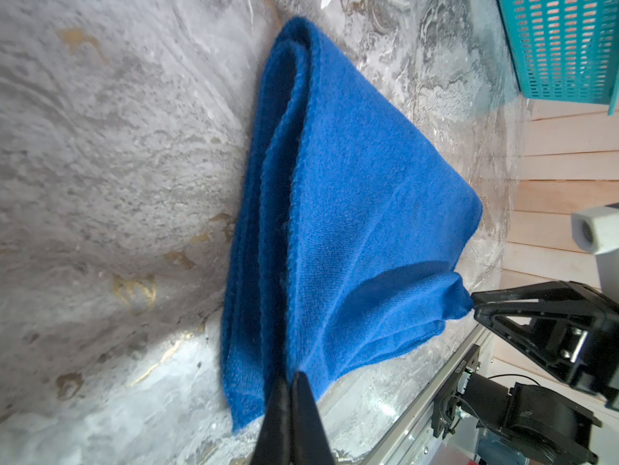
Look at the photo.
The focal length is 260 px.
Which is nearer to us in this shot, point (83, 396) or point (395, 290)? point (83, 396)
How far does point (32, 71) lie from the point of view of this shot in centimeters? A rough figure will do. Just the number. 7
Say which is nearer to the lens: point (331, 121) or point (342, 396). point (331, 121)
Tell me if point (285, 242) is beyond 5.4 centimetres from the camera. yes
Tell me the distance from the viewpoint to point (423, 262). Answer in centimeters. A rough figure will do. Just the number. 25
